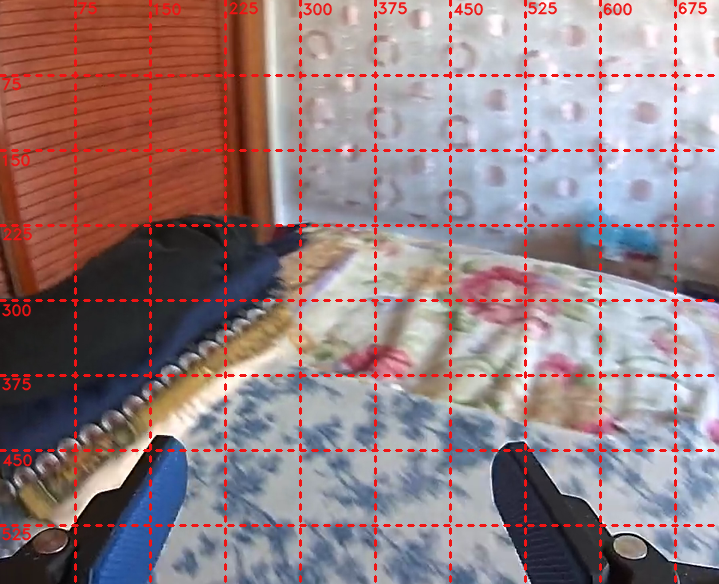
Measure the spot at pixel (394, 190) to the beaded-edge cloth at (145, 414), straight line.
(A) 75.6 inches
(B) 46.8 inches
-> A
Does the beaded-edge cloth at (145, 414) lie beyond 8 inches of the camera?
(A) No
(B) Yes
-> B
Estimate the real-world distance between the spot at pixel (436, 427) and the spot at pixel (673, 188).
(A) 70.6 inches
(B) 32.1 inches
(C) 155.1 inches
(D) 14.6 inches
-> A
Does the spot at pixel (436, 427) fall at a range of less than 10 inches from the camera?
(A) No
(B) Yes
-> A
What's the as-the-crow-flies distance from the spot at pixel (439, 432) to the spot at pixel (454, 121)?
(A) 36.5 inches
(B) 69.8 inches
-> B
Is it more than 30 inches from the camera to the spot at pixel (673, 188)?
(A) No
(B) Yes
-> B
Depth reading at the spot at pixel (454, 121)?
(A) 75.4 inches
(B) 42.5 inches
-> A
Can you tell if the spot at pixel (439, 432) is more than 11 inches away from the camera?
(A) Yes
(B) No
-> A
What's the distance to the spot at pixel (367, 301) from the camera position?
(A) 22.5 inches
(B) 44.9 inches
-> B
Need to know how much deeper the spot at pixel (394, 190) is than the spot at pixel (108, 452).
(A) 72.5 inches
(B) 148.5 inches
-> A
